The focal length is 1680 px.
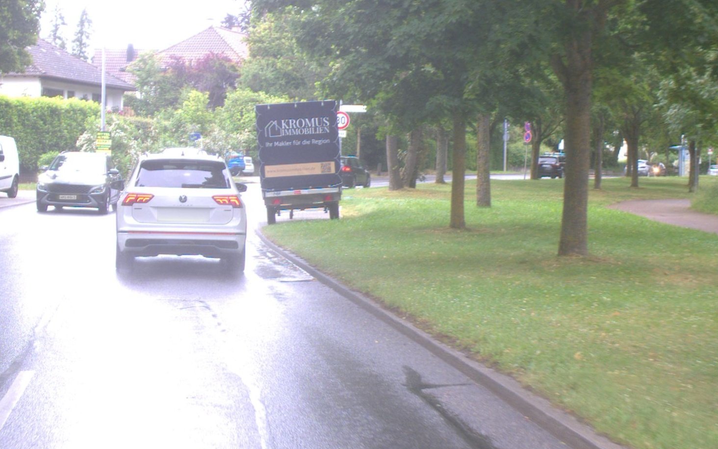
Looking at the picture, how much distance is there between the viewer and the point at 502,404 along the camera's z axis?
431 inches

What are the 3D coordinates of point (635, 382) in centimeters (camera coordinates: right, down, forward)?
(177, 100, 1083)

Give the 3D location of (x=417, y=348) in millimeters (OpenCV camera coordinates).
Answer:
(501, 1055, 14413)

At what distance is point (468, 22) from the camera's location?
60.8 feet

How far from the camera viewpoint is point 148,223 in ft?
73.1

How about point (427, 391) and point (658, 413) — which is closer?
point (658, 413)

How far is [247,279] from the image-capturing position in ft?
73.8

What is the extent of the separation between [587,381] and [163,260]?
39.4 feet

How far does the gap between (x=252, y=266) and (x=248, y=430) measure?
43.2 feet

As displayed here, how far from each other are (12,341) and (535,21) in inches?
281

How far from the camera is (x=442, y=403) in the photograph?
36.2 ft

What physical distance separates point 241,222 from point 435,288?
4.74 metres

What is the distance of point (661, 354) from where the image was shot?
12.4 m

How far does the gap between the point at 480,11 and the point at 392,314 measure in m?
3.79

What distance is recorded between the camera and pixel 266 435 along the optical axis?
9518 mm

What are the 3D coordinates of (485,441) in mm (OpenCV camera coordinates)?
(719, 1225, 9603)

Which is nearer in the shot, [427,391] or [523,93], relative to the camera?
[427,391]

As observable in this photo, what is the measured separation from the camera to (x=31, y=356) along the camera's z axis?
13518 mm

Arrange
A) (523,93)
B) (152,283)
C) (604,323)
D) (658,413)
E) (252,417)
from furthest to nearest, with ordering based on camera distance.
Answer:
(523,93) → (152,283) → (604,323) → (252,417) → (658,413)

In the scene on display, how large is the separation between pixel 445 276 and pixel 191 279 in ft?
13.0

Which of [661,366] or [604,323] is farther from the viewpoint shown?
[604,323]

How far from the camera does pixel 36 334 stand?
1502 centimetres

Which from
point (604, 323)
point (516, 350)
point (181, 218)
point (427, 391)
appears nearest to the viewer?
point (427, 391)
